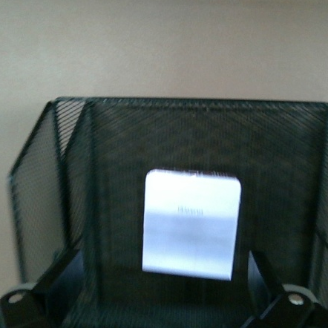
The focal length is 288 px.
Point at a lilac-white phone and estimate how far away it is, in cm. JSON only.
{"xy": [190, 223], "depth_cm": 22.8}
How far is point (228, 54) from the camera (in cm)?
28.1
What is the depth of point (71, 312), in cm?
26.7
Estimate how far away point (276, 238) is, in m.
0.31
